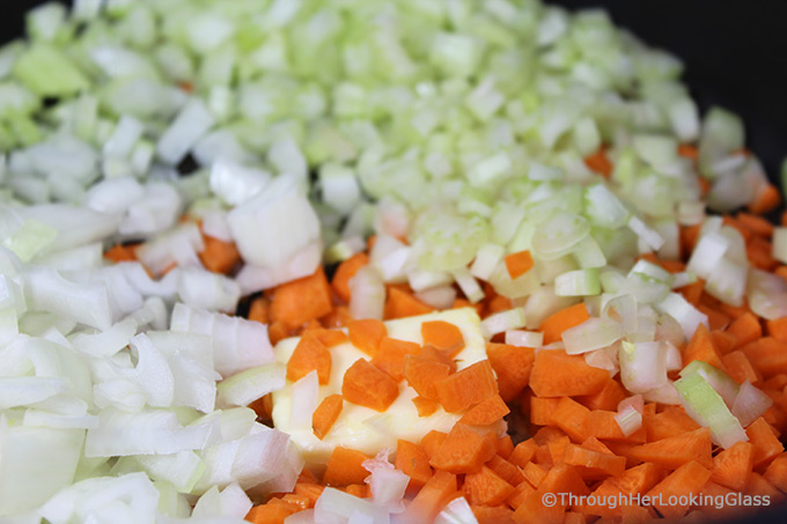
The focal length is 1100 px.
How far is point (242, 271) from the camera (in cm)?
22.4
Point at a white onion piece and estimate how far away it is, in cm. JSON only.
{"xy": [142, 434], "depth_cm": 17.9}
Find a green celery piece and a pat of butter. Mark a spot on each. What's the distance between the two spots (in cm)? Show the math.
Green celery piece: pixel (49, 72), depth ~ 25.2 cm
Pat of butter: pixel (367, 419), depth ~ 18.9 cm
Offset in the image plane ~ 10.3 cm
Depth offset = 25.2 - 18.9 = 6.3 cm
Total distance = sqrt(offset in the image plane**2 + depth offset**2) = sqrt(10.3**2 + 6.3**2) = 12.1 cm
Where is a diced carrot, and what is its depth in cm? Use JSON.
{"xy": [677, 450], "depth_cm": 17.8}
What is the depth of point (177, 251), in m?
0.222
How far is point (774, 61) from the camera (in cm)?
25.4
